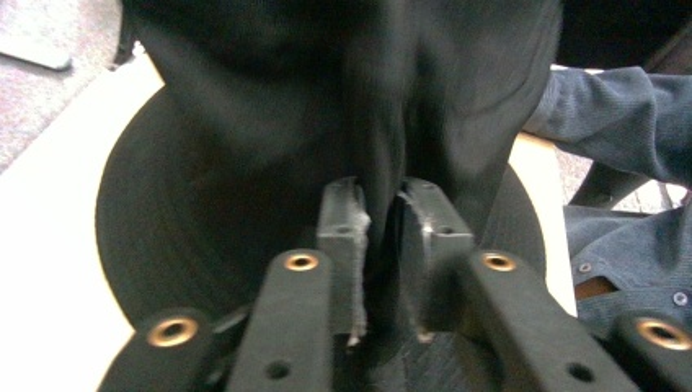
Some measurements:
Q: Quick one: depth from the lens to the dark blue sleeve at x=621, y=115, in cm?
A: 44.3
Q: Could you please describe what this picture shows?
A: A robotic gripper is holding a piece of black fabric above a round dark mat on a light-coloured table, with a person in blue clothing partly visible on the right.
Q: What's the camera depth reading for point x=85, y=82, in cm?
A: 124.3
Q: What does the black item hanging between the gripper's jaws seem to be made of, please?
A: Fabric
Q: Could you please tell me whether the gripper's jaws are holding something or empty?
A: Holding something
